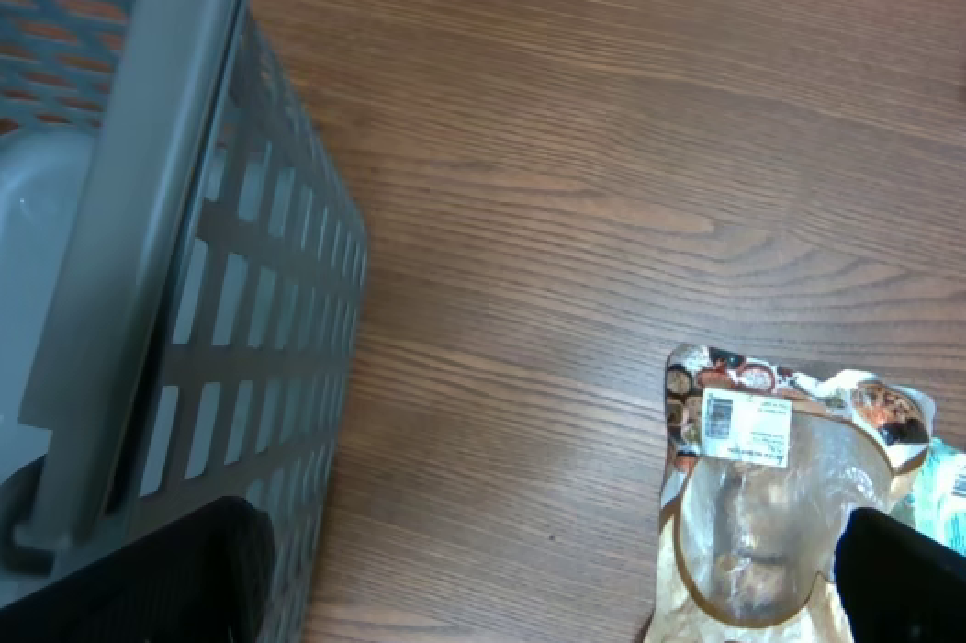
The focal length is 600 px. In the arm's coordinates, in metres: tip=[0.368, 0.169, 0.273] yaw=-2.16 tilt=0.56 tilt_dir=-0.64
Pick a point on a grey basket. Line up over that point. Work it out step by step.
Grey basket: at (166, 241)
Spot straight below the gripper: (533, 423)
Gap right in the image ≈ -0.064 m
Gap up in the image ≈ 0.047 m
Image right, in the arm's axes = (cos(yaw), sin(yaw)) = (cos(-2.16), sin(-2.16)) = (-0.556, -0.831)
Image up, in the arm's axes = (-sin(yaw), cos(yaw)) = (0.831, -0.556)
Move = gap right × image right + gap up × image up = -0.064 × (-0.556, -0.831) + 0.047 × (0.831, -0.556) = (0.075, 0.027) m
Target = tip + move = (0.368, 0.169) + (0.075, 0.027) = (0.443, 0.196) m
Length of the move = √(0.075² + 0.027²) = 0.080 m
Already lined up (within 0.02 m)? 0.080 ≥ 0.02, so no
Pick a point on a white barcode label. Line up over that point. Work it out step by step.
White barcode label: at (744, 419)
Spot straight below the gripper: (533, 423)
Gap right in the image ≈ 0.120 m
Gap up in the image ≈ 0.006 m
Image right, in the arm's axes = (cos(yaw), sin(yaw)) = (cos(-2.16), sin(-2.16)) = (-0.556, -0.831)
Image up, in the arm's axes = (-sin(yaw), cos(yaw)) = (0.831, -0.556)
Move = gap right × image right + gap up × image up = 0.120 × (-0.556, -0.831) + 0.006 × (0.831, -0.556) = (-0.062, -0.103) m
Target = tip + move = (0.368, 0.169) + (-0.062, -0.103) = (0.306, 0.066) m
Length of the move = √((-0.062)² + (-0.103)²) = 0.120 m
Already lined up (within 0.02 m)? 0.120 ≥ 0.02, so no
